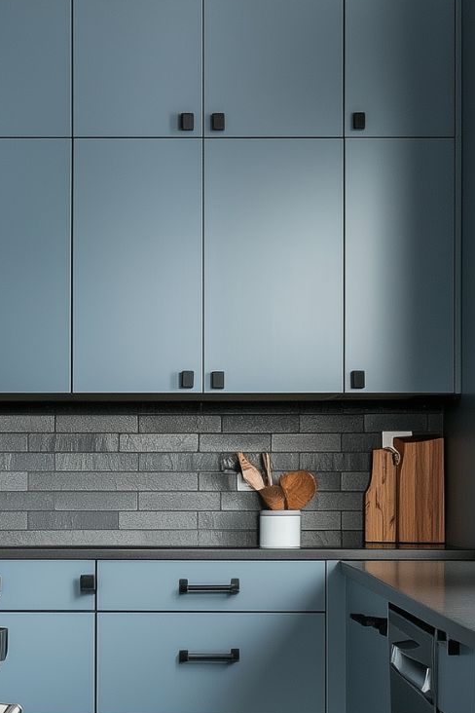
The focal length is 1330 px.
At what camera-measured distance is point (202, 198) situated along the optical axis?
3.96m

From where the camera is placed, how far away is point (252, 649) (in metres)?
3.58

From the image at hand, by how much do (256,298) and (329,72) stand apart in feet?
2.29

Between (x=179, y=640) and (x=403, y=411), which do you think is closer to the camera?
(x=179, y=640)

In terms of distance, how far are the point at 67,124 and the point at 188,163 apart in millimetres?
373

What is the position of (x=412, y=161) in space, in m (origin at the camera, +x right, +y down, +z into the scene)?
(0.51, -0.57, 3.99)

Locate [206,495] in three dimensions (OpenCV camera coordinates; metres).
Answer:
(-0.10, 0.44, 4.21)

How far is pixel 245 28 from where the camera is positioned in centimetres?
401

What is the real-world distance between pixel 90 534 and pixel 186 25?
1.57 metres

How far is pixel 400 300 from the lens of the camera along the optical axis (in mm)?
3958

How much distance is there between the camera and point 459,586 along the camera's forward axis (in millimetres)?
2731

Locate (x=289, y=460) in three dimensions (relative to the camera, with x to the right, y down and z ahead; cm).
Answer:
(17, 33, 422)

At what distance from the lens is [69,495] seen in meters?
4.19

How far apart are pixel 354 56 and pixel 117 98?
0.71 m

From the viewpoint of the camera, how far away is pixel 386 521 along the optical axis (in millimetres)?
4107

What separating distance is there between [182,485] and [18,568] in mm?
782

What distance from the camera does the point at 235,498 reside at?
422 cm

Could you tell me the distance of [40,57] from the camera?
3.97 metres

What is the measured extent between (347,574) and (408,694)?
95cm
